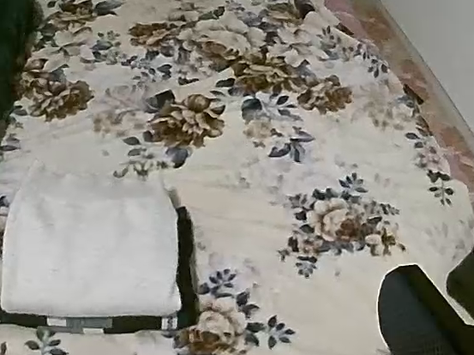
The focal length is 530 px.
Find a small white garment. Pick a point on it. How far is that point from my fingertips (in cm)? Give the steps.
Where the fingertips would meet: pixel (168, 254), depth ≈ 12.9 cm
Small white garment: pixel (87, 243), depth ≈ 76.8 cm
Ahead = object depth - fingertip depth = 76.8 - 12.9 = 63.9 cm
Right of the fingertips ≈ -11.4 cm
Down from the fingertips ≈ 16.5 cm
Total distance = √(ahead² + right² + down²) = √(63.9² + (-11.4)² + 16.5²) = 67.0 cm
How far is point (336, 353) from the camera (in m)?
0.719
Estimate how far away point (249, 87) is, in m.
1.208
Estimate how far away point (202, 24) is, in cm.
143.4
